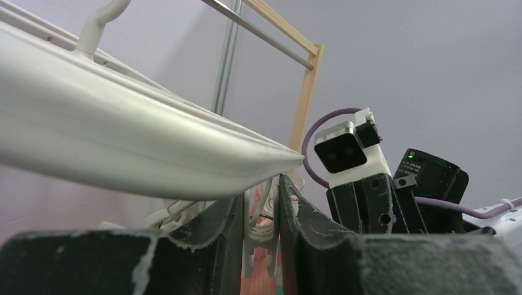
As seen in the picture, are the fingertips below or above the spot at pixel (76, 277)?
Above
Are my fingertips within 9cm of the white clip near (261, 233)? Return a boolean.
True
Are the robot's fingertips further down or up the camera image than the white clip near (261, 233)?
Up
